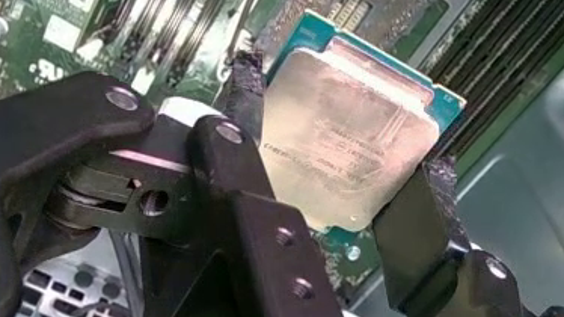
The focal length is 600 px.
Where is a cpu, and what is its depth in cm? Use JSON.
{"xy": [352, 127], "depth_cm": 14.2}
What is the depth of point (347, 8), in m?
0.236
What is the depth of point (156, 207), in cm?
10.7
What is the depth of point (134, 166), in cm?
10.0
